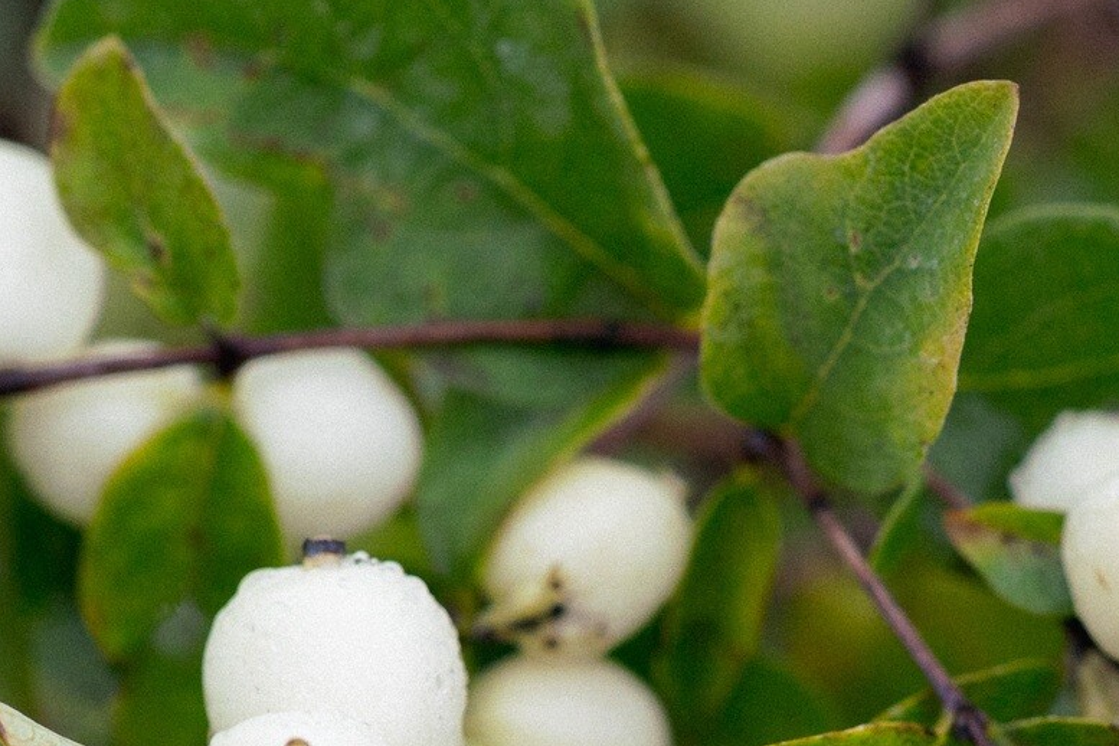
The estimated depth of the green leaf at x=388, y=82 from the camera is 16.6cm.
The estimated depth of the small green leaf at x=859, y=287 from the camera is 14.9cm.
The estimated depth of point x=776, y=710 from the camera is 16.9cm.
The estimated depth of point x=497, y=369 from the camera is 16.6cm.
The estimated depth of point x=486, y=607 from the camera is 16.2cm.
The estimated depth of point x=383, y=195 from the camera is 16.7cm.
